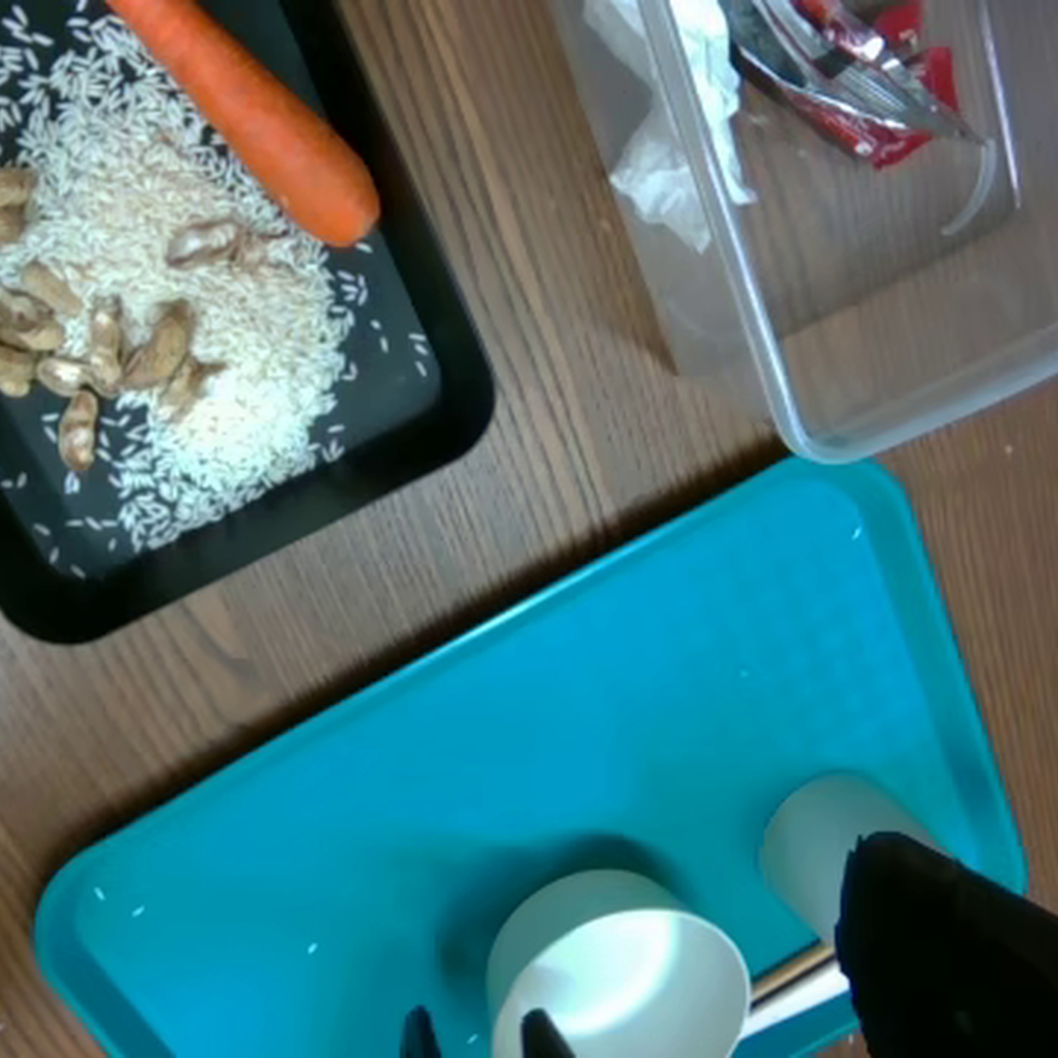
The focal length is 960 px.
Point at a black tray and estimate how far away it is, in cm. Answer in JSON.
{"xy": [72, 583], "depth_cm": 35.9}
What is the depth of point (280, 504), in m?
0.363
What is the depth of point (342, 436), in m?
0.364
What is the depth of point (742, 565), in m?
0.410
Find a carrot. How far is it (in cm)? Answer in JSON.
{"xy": [307, 166], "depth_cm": 31.0}
